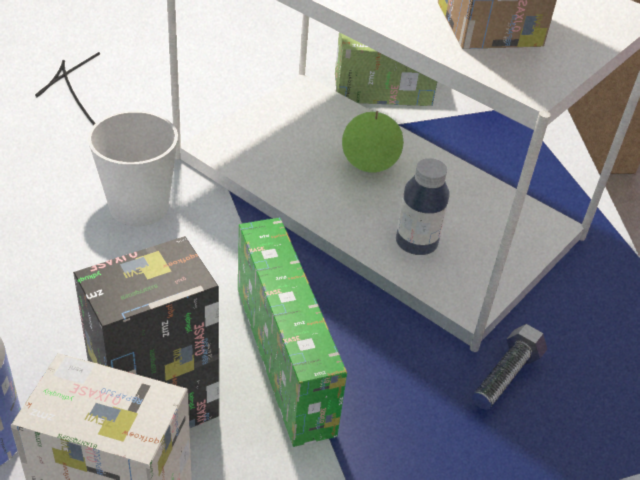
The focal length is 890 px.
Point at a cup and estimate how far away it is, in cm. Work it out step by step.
Position in the image: (135, 182)
Opposite edges: (133, 111), (133, 225)
Apparent size = 225 − 111 = 114 px
True size ≈ 12.0 cm
Depth = focal length × true size ÷ apparent size = 890 × 12.0 ÷ 114 = 93.7 cm
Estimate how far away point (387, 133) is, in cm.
97.2
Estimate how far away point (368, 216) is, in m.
0.958
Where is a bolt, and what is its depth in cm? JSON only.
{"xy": [510, 364], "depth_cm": 81.7}
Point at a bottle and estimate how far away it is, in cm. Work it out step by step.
Position in the image: (423, 208)
Opposite edges: (402, 202), (445, 210)
Apparent size = √((445 − 402)² + (210 − 202)²) = 44 px
True size ≈ 4.2 cm
Depth = focal length × true size ÷ apparent size = 890 × 4.2 ÷ 44 = 85.0 cm
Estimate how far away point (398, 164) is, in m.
1.028
